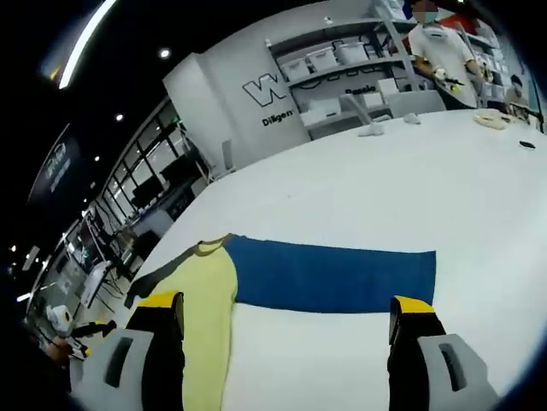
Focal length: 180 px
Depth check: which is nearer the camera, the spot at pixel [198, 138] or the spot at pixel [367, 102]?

The spot at pixel [367, 102].

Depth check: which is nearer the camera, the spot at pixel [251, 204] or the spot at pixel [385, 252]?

The spot at pixel [385, 252].

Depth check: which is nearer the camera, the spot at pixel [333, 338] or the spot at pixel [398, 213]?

The spot at pixel [333, 338].

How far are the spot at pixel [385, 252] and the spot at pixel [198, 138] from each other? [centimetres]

273.8 cm.

